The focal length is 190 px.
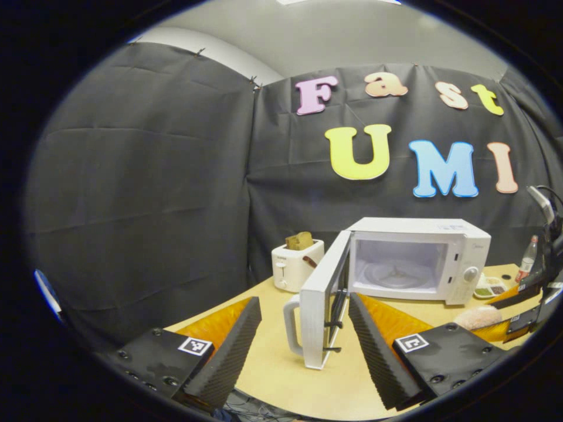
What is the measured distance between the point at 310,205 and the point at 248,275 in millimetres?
666

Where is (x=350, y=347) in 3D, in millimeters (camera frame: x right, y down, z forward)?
(152, 374, 311)

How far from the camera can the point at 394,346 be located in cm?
5.3

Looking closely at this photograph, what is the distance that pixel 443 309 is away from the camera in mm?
330

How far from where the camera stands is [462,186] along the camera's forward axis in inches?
23.06

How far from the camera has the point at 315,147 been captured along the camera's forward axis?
3.247ft

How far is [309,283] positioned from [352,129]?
0.945 m

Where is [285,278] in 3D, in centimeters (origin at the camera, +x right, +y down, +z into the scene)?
(1.2, 28.4, 65.4)

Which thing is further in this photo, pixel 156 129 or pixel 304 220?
pixel 304 220

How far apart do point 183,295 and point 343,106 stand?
4.759ft

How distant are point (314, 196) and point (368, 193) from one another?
29.2cm

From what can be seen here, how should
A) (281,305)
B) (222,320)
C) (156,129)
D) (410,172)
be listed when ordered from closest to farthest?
(222,320) → (281,305) → (156,129) → (410,172)

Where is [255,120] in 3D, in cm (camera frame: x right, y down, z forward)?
(-19.2, -70.6, 114.9)

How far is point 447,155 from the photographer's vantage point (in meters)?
0.616

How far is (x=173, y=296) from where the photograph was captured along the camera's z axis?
0.713 m

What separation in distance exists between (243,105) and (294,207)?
85.9 centimetres

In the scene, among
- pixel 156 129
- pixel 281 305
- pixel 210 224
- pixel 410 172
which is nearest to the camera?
pixel 281 305

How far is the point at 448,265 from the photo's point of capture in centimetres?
35.8

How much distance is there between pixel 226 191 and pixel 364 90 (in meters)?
1.064

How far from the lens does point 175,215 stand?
30.20 inches

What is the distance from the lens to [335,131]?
0.919 meters

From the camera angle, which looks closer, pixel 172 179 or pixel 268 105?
pixel 172 179

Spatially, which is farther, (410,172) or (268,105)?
(268,105)
